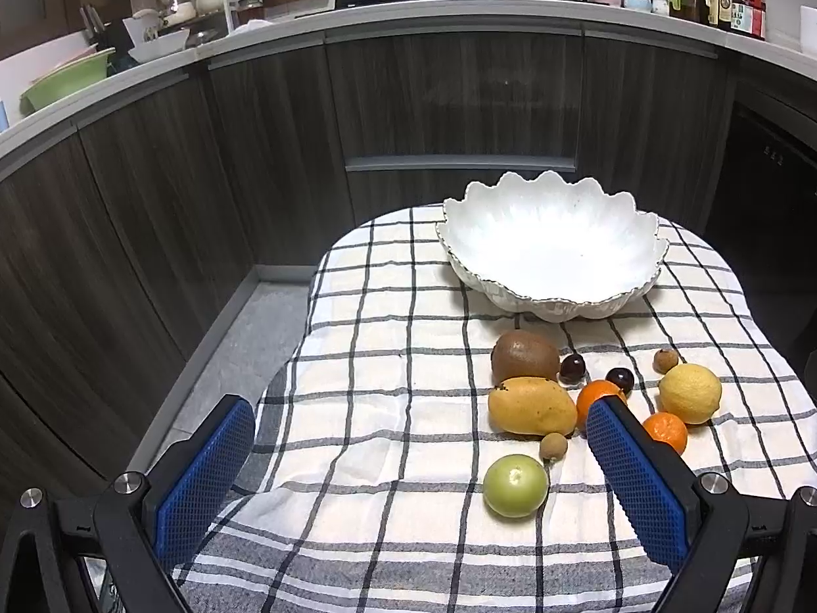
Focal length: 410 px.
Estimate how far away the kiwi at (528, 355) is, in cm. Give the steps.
Physical span ≈ 6.1 cm
Edge pixels: (491, 358), (558, 353)
Span in pixels = √((558 - 491)² + (358 - 353)²) = 67 px
Depth = focal length × physical span / span in pixels = 410 × 6.1 / 67 = 37.3 cm
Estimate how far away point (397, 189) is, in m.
1.043
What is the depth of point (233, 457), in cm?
9.0
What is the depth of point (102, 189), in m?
0.628
